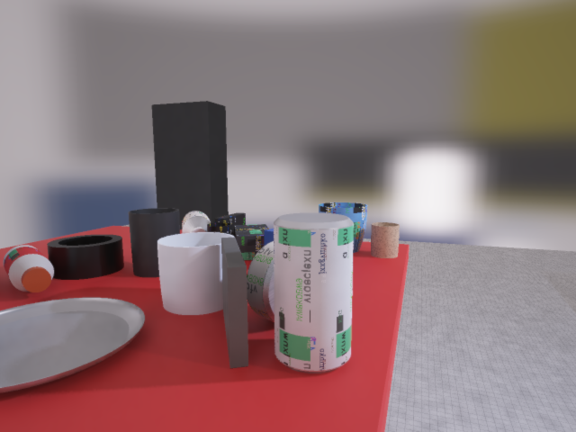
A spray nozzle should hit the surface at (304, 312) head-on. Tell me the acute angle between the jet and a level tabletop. 0 deg.
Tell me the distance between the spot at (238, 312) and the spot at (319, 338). 6.7 cm.
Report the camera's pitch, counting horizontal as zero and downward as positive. 8 deg.
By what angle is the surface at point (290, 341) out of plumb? 0 deg.
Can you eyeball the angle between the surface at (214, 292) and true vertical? 3 deg.
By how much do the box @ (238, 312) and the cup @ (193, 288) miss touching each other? 0.4 cm.
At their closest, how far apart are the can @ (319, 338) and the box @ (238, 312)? 2.4 cm.
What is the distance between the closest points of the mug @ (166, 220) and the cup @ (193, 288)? 8.3 cm.
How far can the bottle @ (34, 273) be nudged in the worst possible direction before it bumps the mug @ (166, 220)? 10.1 cm.
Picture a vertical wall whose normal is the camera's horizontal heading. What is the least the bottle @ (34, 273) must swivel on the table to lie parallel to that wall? 49 deg.
